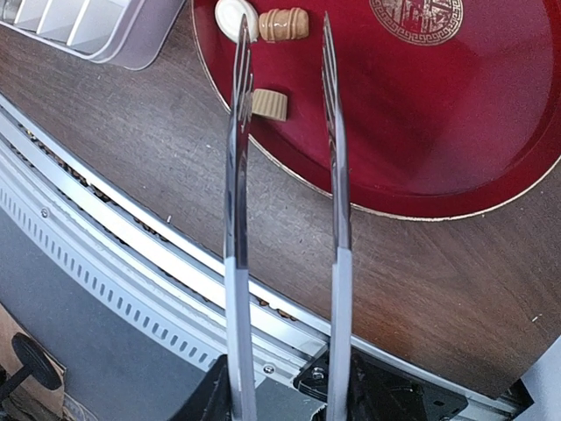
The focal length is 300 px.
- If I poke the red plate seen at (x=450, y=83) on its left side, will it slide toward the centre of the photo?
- no
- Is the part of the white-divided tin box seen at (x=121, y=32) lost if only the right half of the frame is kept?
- yes
